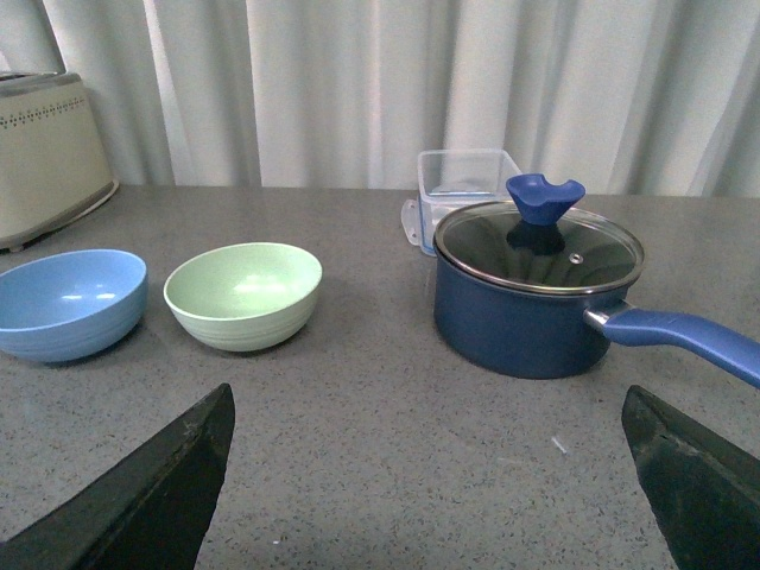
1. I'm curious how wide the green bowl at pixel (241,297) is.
12.5 cm
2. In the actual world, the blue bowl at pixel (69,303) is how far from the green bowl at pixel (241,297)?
16.2 cm
